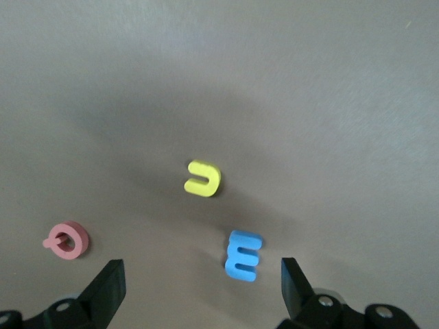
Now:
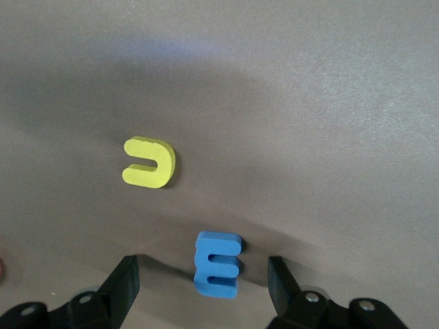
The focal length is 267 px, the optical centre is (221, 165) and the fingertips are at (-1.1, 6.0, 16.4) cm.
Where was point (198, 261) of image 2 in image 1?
[230, 251]
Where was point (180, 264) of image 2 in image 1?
[216, 252]
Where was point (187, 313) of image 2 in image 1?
[217, 291]
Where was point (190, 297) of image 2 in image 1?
[220, 278]
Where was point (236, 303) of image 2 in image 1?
[255, 285]
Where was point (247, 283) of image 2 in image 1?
[264, 270]
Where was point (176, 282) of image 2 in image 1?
[211, 266]
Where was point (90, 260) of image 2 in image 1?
[152, 244]
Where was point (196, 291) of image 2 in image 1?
[225, 274]
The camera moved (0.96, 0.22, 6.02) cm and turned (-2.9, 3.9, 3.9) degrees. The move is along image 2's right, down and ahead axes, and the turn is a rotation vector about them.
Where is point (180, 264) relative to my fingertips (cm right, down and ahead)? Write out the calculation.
Match in image 1: (216, 252)
Lens distortion: small
With the camera's turn undone = (216, 252) rotated by (2.9, -3.9, -3.9) degrees = (203, 238)
Parallax in y = 238 - 264 = -26 px
Pixels from centre = 238 - 165 = 73 px
Depth = (focal length * move down - pixels from centre * move ahead) / parallax = (267 * 0.22 - 73 * 6.02) / (-26) = (58.74 - 439.46) / (-26) = -380.72 / (-26) = 14.6 cm
Right of the camera = (x - centre x) * depth / focal length = (180 - 221) * 14.6 / 267 = -2.2 cm
Down from the camera = (y - centre y) * depth / focal length = (264 - 165) * 14.6 / 267 = 5.4 cm
From the fingertips = (right, down, depth) - fingertips = (-2.2, 5.4, 14.6) - (-1.1, 6.0, 16.4) = (-1.1, -0.6, -1.8) cm
Between the fingers? yes
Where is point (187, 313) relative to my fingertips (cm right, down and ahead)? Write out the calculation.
Match in image 1: (217, 291)
Lens distortion: small
With the camera's turn undone = (217, 291) rotated by (2.9, -3.9, -3.9) degrees = (207, 276)
Parallax in y = 276 - 313 = -37 px
Pixels from centre = 276 - 165 = 111 px
Depth = (focal length * move down - pixels from centre * move ahead) / parallax = (267 * 0.22 - 111 * 6.02) / (-37) = (58.74 - 668.22) / (-37) = -609.48 / (-37) = 16.5 cm
Right of the camera: about -2.1 cm
Down from the camera: about 9.3 cm
From the fingertips = (right, down, depth) - fingertips = (-2.1, 9.3, 16.5) - (-1.1, 6.0, 16.4) = (-1.0, 3.3, 0.1) cm
Between the fingers? no
